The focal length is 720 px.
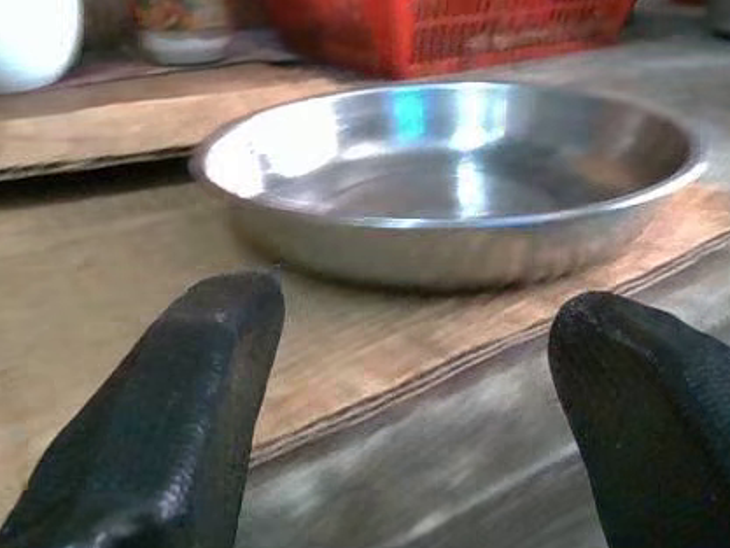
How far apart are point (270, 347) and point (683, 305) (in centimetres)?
14.0

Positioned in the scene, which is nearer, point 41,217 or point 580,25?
point 41,217

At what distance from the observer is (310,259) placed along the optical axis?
8.02 inches

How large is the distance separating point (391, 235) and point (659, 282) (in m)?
0.085

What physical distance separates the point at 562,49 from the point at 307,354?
48.2 cm

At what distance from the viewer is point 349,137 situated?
0.962ft

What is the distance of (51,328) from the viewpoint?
0.190 metres

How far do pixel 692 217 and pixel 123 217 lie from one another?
198 millimetres

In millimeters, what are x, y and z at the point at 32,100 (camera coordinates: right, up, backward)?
(-209, 109, -443)

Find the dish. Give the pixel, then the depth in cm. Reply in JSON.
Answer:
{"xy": [454, 177], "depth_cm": 27.8}

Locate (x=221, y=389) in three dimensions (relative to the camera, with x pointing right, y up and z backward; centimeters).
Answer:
(-1.4, -1.1, -7.0)

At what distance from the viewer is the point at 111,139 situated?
0.337 m

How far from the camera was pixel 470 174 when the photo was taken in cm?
28.0

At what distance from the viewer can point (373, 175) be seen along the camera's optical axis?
28.1 centimetres

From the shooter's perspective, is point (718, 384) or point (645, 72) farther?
point (645, 72)

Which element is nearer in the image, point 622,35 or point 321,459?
point 321,459

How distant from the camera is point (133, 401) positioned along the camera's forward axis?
0.222ft

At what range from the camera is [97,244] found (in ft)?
0.789
